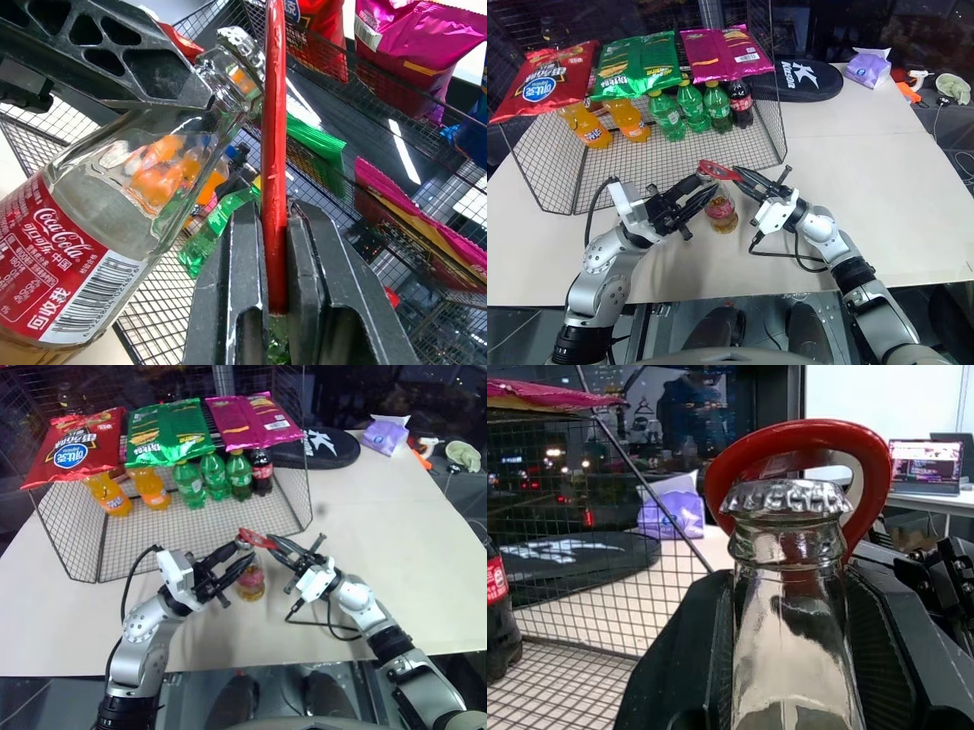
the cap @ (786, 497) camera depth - 3 in.
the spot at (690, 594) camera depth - 3 in.
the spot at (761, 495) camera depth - 3 in.
